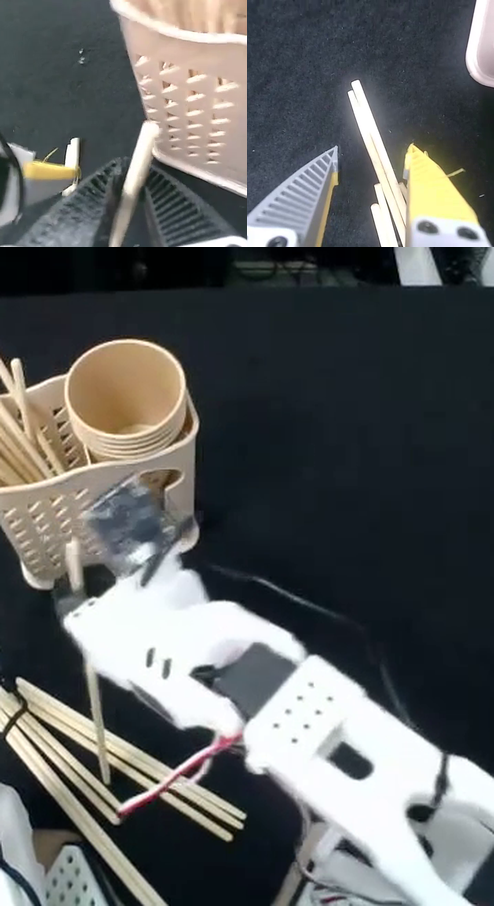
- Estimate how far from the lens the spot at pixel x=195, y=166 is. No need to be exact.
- It's roughly 24 cm from the lens.
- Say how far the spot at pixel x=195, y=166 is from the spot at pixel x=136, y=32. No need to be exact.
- It's about 14 cm.
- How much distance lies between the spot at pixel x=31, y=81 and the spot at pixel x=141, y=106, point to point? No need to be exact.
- Close to 14 cm.
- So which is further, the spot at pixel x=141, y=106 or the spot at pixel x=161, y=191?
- I'd go with the spot at pixel x=141, y=106.
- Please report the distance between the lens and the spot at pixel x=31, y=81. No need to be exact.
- Its depth is about 33 cm.
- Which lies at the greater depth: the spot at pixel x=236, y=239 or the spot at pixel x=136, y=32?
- I think the spot at pixel x=136, y=32.
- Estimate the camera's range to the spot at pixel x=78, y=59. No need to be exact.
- Looks like 34 cm.
